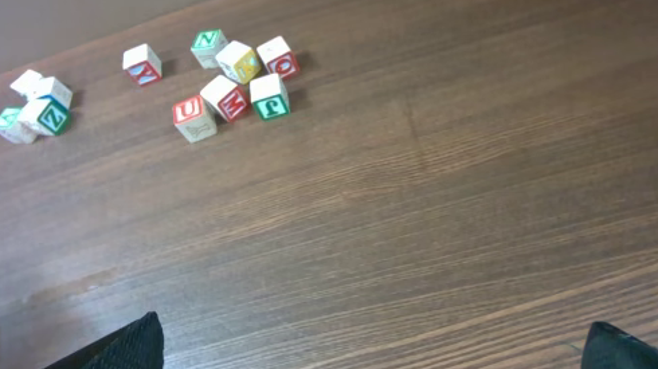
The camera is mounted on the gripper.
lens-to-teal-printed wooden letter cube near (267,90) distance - 425 millimetres
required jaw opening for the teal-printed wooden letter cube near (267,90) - 34 millimetres
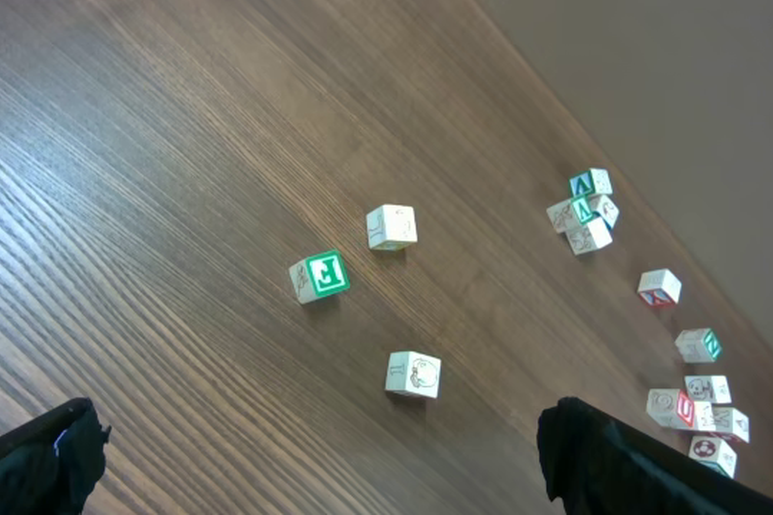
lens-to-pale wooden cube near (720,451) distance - 498 millimetres
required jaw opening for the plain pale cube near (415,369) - 40 millimetres
